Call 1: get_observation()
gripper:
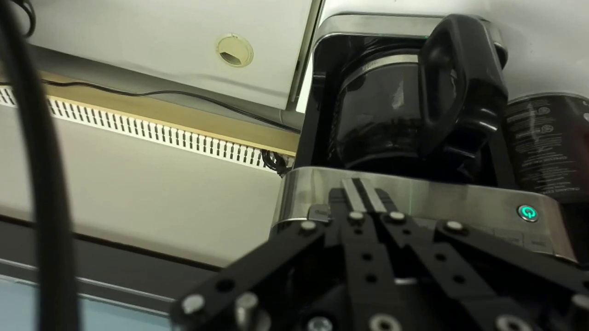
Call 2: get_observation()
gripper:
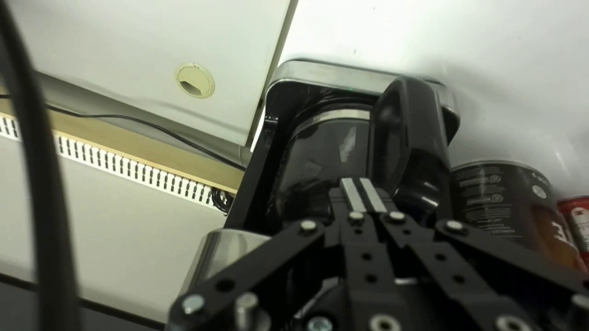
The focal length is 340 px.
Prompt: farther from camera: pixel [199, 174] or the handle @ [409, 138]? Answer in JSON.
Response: {"result": "pixel [199, 174]"}

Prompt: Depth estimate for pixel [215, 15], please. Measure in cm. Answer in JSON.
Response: {"result_cm": 49.5}

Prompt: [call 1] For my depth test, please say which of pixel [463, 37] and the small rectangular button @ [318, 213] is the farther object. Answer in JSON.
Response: {"result": "pixel [463, 37]"}

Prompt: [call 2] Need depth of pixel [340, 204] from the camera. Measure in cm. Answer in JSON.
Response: {"result_cm": 15.3}

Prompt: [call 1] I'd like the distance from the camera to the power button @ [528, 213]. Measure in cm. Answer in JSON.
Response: {"result_cm": 21.4}

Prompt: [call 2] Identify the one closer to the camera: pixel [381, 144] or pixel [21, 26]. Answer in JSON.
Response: {"result": "pixel [381, 144]"}

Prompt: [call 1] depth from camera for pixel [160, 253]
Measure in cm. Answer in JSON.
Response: {"result_cm": 51.2}

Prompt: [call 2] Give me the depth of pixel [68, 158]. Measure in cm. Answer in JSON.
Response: {"result_cm": 59.0}

